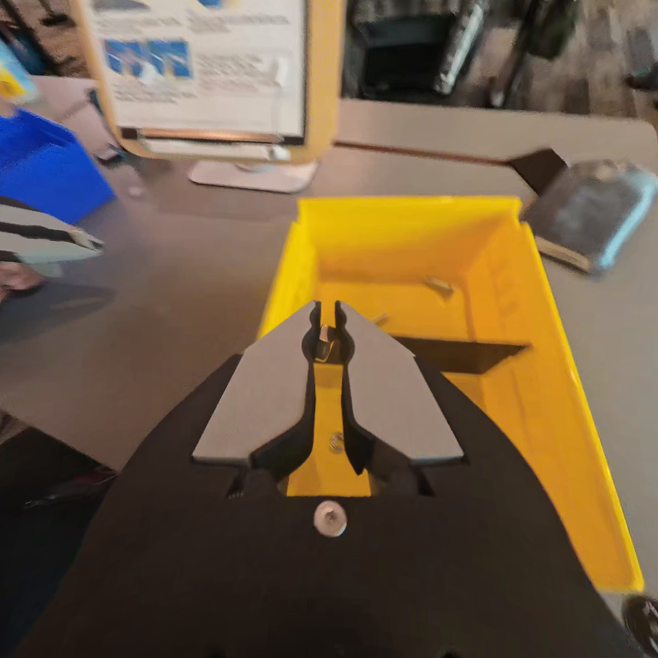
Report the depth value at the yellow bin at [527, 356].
Around 21.7 centimetres.

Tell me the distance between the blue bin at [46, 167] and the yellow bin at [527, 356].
64.9 centimetres

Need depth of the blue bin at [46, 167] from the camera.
Roughly 40.2 centimetres from the viewpoint.

